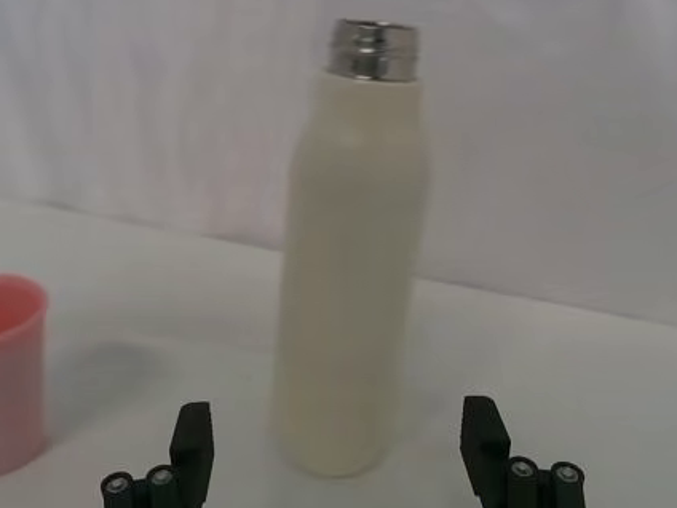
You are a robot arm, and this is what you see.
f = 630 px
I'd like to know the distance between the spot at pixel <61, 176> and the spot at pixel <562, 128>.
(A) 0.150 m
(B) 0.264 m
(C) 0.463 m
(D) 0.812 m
(C) 0.463 m
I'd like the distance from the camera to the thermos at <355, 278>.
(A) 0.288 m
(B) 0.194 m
(A) 0.288 m
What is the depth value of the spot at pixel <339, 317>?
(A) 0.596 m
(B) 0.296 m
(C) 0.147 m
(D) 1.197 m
(B) 0.296 m
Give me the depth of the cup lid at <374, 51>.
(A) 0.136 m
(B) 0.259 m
(B) 0.259 m
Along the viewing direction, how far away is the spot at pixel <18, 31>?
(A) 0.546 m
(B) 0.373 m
(A) 0.546 m
